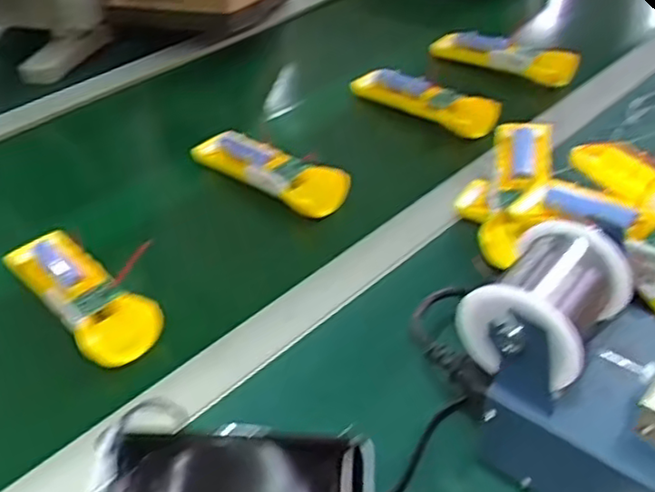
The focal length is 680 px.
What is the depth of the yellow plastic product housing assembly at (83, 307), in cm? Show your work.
Edge pixels: (41, 236), (143, 355)
Actual span ≈ 12.2 cm
Span in the image = √((143 − 41)² + (355 − 236)²) = 157 px
Distance from the camera = focal length × actual span / span in the image = 680 × 12.2 / 157 = 52.8 cm
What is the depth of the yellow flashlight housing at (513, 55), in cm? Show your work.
Edge pixels: (431, 43), (576, 72)
Actual span ≈ 17.3 cm
Span in the image = √((576 − 431)² + (72 − 43)²) = 148 px
Distance from the camera = focal length × actual span / span in the image = 680 × 17.3 / 148 = 79.5 cm
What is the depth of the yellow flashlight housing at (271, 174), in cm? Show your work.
Edge pixels: (193, 147), (344, 201)
Actual span ≈ 15.1 cm
Span in the image = √((344 − 193)² + (201 − 147)²) = 160 px
Distance from the camera = focal length × actual span / span in the image = 680 × 15.1 / 160 = 64.2 cm
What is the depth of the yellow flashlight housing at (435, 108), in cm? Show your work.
Edge pixels: (354, 80), (495, 124)
Actual span ≈ 15.7 cm
Span in the image = √((495 − 354)² + (124 − 80)²) = 148 px
Distance from the camera = focal length × actual span / span in the image = 680 × 15.7 / 148 = 72.1 cm
